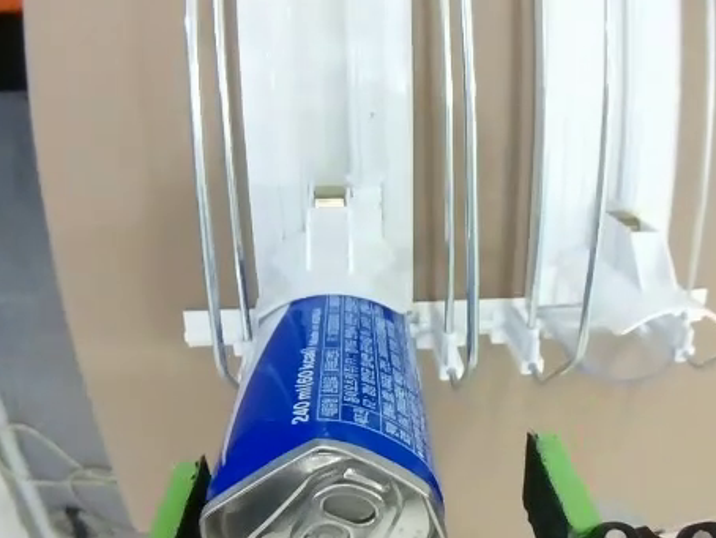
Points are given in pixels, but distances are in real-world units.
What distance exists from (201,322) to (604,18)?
0.214 meters

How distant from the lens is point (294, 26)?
202mm

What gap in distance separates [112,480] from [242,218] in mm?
1443

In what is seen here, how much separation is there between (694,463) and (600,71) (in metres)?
0.238

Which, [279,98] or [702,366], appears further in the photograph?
[702,366]

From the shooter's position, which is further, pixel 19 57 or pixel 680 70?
pixel 19 57

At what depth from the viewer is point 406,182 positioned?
0.222 m

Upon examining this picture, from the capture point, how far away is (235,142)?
0.721 feet

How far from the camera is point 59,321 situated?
1233 millimetres

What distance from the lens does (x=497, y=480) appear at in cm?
28.6

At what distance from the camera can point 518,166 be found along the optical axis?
22.5cm

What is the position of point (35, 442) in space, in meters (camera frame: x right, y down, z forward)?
(-0.891, 0.467, 1.348)

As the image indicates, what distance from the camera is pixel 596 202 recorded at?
222mm

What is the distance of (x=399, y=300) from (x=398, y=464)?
0.132 metres

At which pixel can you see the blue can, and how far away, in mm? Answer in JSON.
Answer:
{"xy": [344, 399], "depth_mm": 117}

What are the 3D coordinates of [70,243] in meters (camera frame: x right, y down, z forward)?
(-0.129, -0.013, 0.234)

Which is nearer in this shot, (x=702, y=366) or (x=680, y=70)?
(x=680, y=70)

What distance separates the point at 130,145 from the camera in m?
0.221
